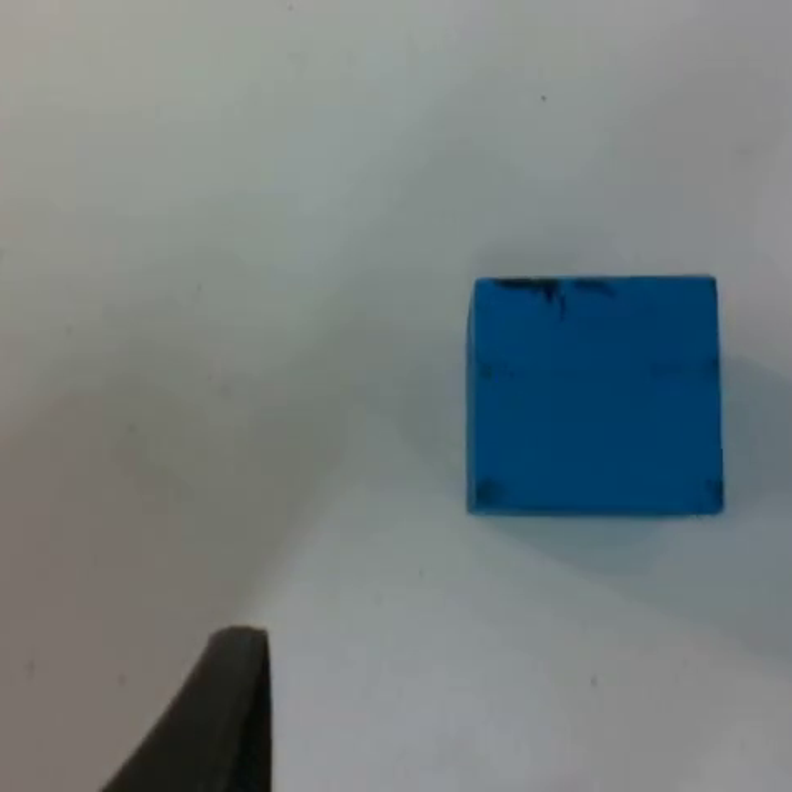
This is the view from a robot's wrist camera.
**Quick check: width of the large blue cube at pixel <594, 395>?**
I'd say 5.0 cm.

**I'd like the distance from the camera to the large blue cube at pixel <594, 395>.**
That's 20.8 cm.

